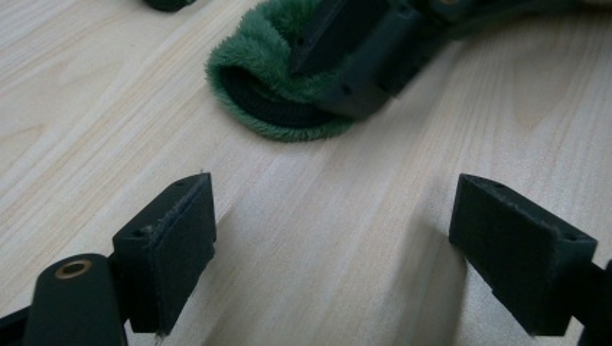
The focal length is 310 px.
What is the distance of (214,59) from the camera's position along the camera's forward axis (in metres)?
0.12

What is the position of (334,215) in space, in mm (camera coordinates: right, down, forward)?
(10, 14, 108)

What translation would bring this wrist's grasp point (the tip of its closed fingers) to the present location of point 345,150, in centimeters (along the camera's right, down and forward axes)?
(0.6, -1.6, 0.7)

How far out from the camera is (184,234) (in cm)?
7.2

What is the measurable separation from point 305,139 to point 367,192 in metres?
0.03

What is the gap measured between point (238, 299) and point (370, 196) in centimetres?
5.5

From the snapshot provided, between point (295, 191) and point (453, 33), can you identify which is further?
point (295, 191)

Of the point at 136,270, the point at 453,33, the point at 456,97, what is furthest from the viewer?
the point at 456,97

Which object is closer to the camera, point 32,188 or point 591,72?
point 32,188

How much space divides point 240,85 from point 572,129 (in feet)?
0.44

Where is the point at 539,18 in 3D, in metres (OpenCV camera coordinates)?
(0.118, -0.079, 0.158)

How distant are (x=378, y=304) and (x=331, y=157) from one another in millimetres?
53

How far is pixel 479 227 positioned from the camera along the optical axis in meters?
0.08

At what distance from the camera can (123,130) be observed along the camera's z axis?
12.4cm

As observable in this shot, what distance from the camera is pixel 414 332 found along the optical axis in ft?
0.30

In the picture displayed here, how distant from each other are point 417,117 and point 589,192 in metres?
0.07

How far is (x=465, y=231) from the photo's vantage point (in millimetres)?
84

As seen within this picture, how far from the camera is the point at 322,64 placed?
116 millimetres

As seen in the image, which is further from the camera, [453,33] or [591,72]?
[591,72]

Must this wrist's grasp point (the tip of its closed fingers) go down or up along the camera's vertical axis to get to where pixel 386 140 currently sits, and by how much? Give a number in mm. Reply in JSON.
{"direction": "up", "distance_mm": 20}

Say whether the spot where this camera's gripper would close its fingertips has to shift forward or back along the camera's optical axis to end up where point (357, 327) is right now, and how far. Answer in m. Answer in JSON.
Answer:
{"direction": "back", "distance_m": 0.022}

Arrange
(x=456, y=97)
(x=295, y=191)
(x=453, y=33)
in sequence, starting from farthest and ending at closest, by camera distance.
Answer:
(x=456, y=97)
(x=295, y=191)
(x=453, y=33)

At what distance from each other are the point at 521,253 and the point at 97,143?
14.1 cm

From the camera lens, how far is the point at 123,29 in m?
0.15

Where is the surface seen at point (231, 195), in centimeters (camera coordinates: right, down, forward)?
(-2.6, 0.8, 11.1)

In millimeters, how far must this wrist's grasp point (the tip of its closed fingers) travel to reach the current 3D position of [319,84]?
42

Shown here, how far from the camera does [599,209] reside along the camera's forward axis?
109mm
